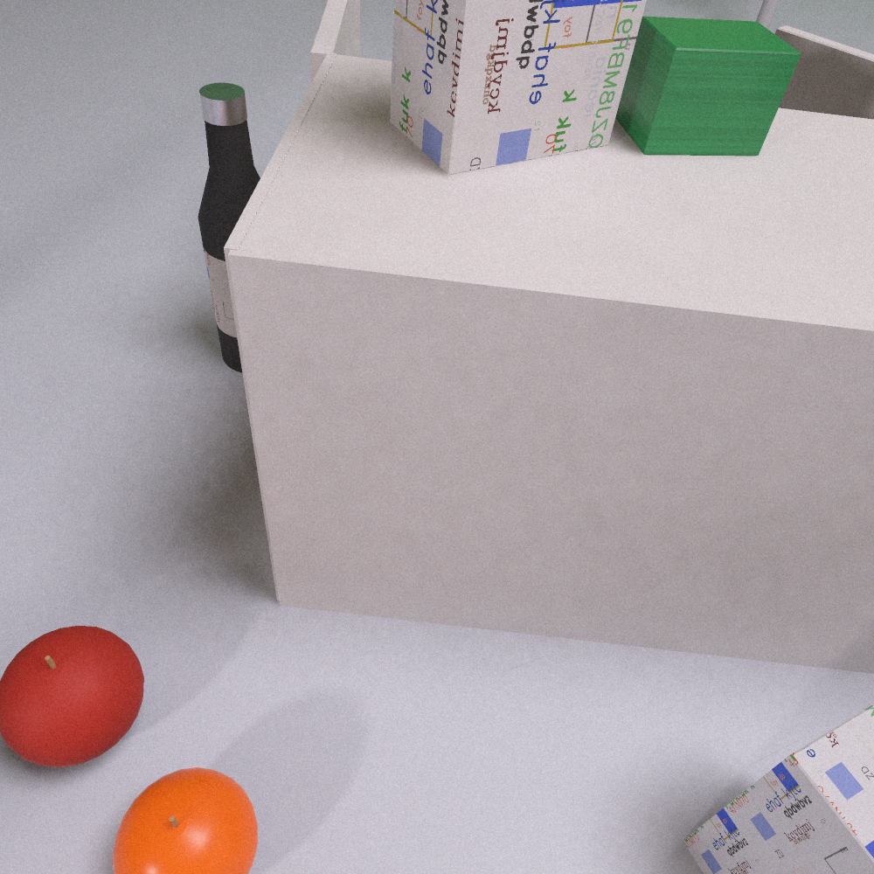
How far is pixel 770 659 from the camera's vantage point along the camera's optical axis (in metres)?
0.48

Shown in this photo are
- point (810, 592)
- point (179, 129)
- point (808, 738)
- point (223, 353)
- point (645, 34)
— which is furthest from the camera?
point (179, 129)

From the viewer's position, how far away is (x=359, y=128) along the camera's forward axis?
36.9 cm

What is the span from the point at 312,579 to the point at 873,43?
5.573 ft

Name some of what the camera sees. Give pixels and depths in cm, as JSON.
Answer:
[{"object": "box", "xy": [704, 86], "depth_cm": 35.3}]

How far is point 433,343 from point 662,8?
62.35 inches

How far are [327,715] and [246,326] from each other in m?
0.25

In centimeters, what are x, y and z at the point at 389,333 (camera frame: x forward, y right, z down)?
(30.2, -2.0, -4.4)

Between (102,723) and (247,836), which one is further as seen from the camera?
(102,723)

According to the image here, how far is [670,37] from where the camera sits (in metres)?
0.35

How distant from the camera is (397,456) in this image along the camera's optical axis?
359mm

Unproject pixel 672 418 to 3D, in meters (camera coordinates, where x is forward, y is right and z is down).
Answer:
(0.325, 0.108, -0.009)

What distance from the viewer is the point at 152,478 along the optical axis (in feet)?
1.77

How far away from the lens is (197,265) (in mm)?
735

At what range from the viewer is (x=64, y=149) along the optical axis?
34.61 inches

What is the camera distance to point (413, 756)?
0.42 metres

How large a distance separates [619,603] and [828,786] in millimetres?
162

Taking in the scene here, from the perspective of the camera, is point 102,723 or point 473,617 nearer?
point 102,723
